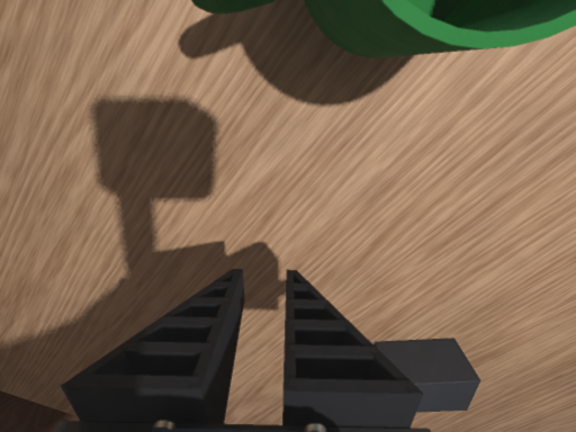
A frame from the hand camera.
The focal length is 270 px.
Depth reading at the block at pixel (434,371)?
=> 0.203 meters
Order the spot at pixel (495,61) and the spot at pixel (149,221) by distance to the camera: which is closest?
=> The spot at pixel (495,61)
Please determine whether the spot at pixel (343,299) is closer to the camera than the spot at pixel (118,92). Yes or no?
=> No
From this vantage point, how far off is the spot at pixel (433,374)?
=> 0.201 meters
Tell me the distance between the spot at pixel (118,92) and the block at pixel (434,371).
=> 0.269 meters
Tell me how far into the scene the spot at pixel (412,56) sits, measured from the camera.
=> 0.130 meters
